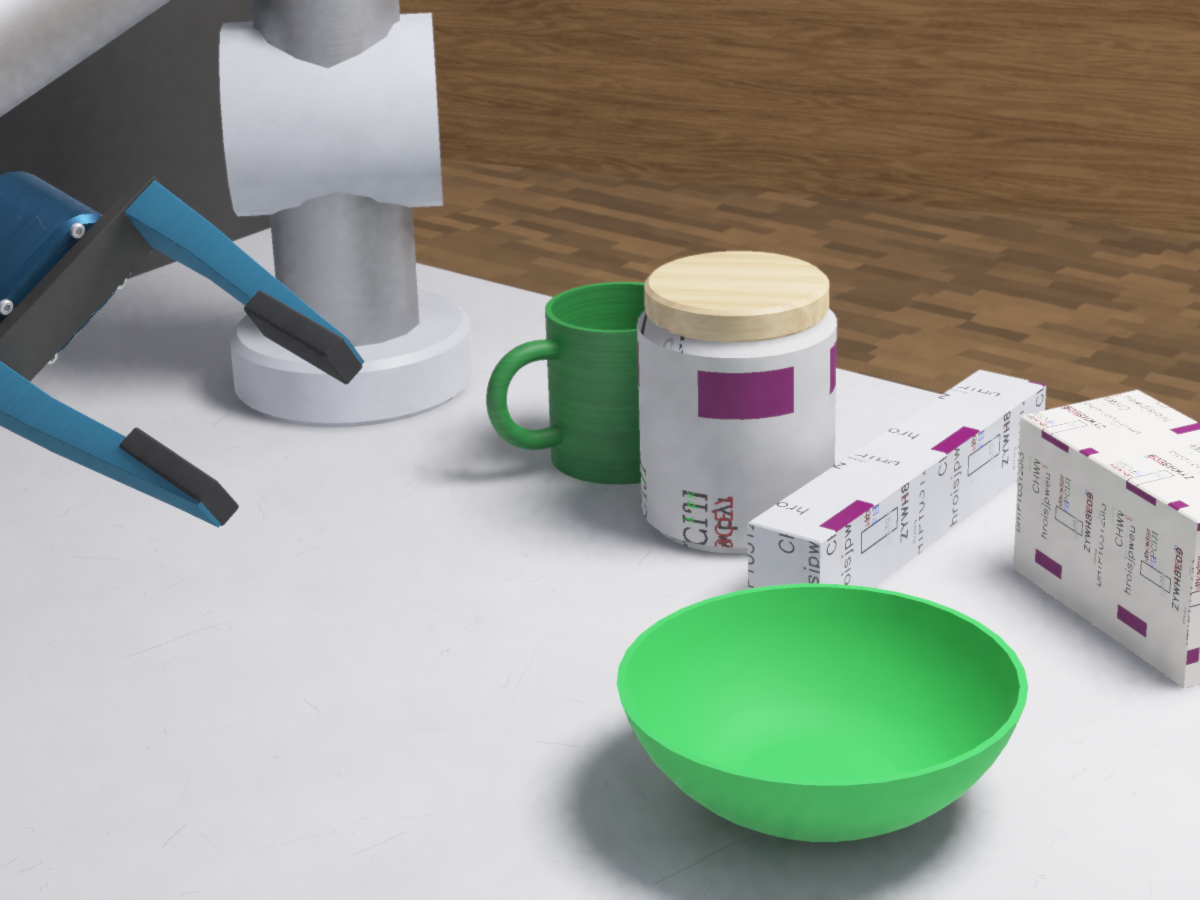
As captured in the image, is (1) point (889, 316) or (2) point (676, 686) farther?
(1) point (889, 316)

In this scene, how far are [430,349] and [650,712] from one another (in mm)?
382

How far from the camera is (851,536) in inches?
38.30

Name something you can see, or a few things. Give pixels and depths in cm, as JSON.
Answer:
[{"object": "jar", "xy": [732, 392], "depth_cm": 100.0}]

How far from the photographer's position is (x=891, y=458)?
1.027 metres

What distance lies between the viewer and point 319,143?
1136 millimetres

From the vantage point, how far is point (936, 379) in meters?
2.948

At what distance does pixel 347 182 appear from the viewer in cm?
115.2

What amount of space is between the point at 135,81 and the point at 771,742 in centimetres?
69.1

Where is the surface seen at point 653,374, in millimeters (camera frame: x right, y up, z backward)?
(24, 33, -1019)

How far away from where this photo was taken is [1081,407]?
990 mm

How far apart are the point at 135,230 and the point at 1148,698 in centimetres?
43.4

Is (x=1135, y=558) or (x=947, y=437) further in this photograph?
(x=947, y=437)

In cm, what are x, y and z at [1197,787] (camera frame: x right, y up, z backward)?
(22.0, -12.4, -84.8)

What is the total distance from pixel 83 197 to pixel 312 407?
278 millimetres

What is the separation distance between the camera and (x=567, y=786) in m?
0.862

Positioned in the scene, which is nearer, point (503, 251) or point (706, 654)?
point (706, 654)

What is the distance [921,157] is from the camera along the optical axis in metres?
3.578
